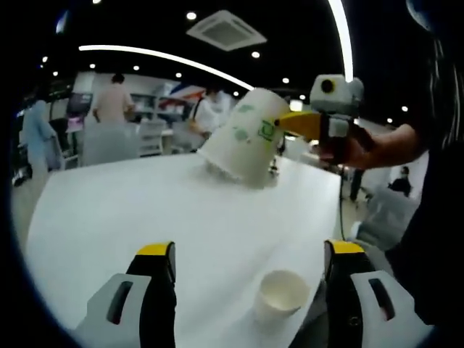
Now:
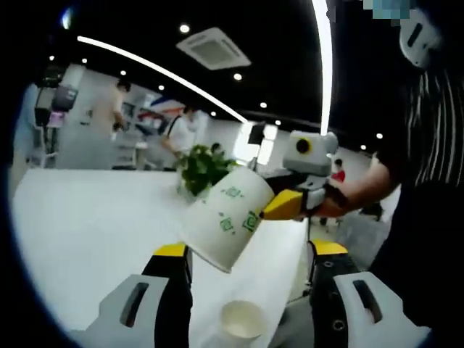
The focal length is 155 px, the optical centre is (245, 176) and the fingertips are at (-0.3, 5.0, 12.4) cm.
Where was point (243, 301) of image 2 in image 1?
[283, 271]
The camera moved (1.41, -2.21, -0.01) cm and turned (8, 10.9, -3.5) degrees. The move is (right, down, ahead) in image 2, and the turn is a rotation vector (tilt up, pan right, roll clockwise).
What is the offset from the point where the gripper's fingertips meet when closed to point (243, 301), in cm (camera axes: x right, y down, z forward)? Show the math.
In image 1: (283, 271)
Lens distortion: too large to triangulate
Depth: about 18.2 cm
Right of the camera: about -0.3 cm
Down from the camera: about 19.4 cm
From the fingertips = (right, down, depth) - fingertips = (-0.3, 19.4, 18.2) - (-0.3, 5.0, 12.4) = (0.0, 14.4, 5.8) cm
Between the fingers? no
